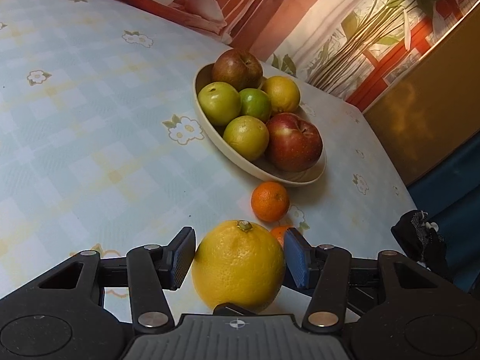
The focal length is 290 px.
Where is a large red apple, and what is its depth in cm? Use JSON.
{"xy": [296, 144], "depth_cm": 29.2}
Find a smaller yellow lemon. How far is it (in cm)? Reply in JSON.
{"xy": [283, 92], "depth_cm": 36.5}
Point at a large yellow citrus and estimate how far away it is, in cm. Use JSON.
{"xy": [238, 266], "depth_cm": 13.3}
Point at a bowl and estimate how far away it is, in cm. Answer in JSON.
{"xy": [201, 81], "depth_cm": 32.2}
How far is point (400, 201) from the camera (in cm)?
51.1
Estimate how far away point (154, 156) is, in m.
0.249
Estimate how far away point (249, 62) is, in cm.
33.6
